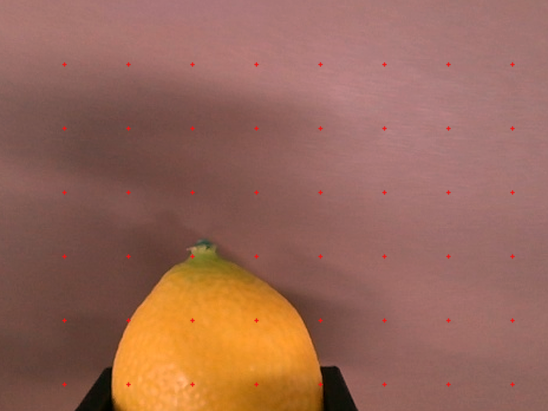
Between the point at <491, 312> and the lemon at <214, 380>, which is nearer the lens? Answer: The lemon at <214, 380>.
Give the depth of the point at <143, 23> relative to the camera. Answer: 163 mm.
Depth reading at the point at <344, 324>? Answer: 186 mm.
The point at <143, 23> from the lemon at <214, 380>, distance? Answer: 125 mm.
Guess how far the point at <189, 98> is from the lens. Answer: 168 mm.
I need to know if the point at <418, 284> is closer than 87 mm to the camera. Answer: No.
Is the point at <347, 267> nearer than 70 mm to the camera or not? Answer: No.
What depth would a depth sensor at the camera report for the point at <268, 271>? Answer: 182 mm.
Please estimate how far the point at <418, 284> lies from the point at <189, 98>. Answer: 114 mm.
